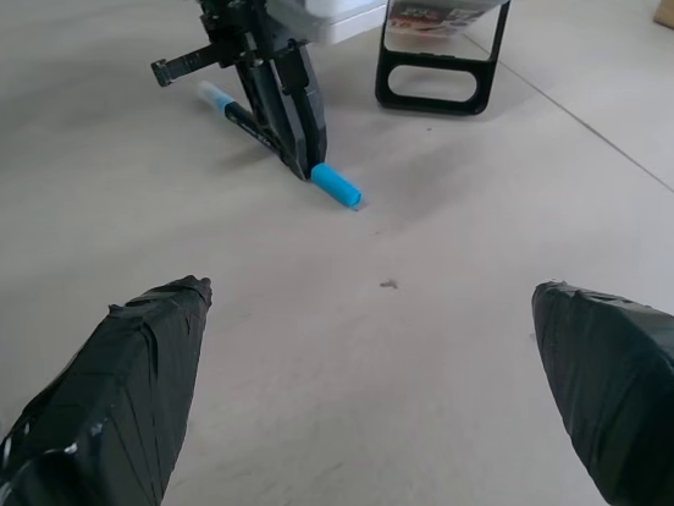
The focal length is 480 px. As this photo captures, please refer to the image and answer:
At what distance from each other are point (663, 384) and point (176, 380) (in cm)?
7.3

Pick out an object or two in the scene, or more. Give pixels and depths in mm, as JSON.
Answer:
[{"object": "pen holder", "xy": [442, 40], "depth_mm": 395}]

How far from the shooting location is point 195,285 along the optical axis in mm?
98

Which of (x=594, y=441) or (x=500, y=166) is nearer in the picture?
(x=594, y=441)

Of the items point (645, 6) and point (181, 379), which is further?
point (645, 6)

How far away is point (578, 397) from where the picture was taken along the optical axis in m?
0.08

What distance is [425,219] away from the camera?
274mm

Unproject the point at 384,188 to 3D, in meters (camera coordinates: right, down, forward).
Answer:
(0.028, -0.038, 0.286)

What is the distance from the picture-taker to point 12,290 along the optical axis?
221 millimetres

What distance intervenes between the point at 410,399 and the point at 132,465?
0.16 metres

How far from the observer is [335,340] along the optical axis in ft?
0.72

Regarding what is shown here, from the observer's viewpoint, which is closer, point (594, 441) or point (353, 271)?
point (594, 441)

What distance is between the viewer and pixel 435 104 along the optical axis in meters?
0.34

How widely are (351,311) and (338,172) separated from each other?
0.318ft

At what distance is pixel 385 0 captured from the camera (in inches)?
8.34

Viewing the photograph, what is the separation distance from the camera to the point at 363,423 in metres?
0.20

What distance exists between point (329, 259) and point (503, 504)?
0.13 metres

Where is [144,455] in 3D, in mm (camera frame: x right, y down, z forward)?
(-28, 29, 67)
